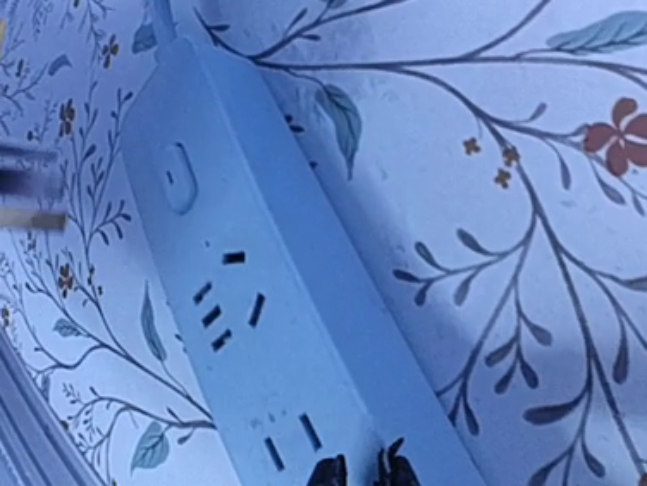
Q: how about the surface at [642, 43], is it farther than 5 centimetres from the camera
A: yes
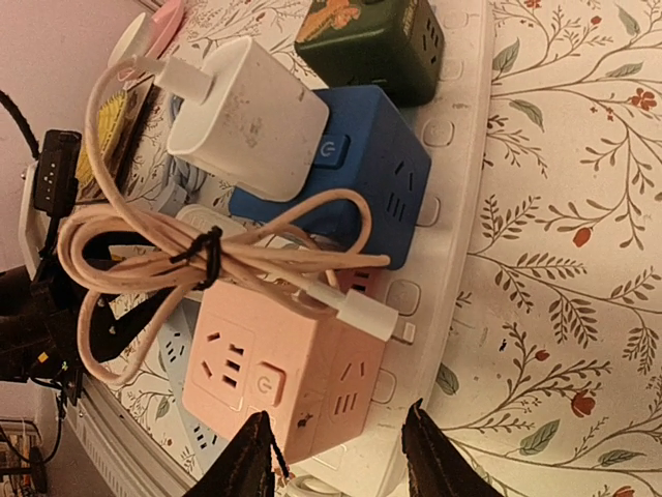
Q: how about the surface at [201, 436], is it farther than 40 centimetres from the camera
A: no
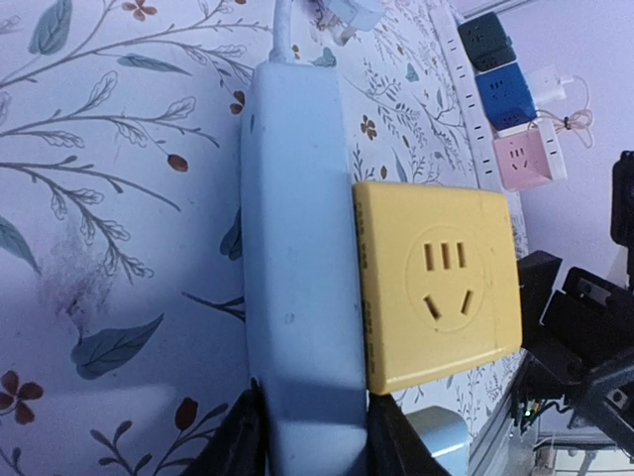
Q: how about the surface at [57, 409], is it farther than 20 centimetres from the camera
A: no
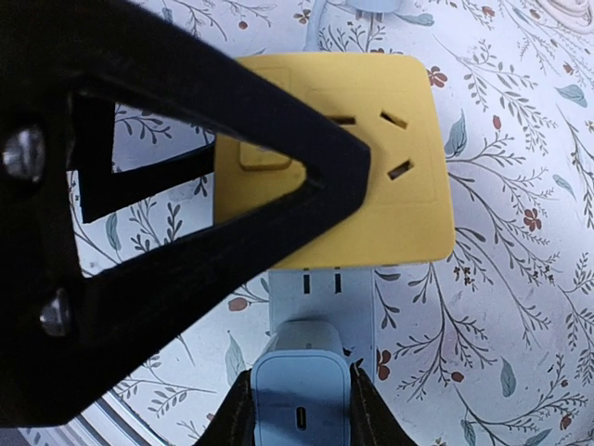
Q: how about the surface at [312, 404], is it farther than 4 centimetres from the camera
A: yes
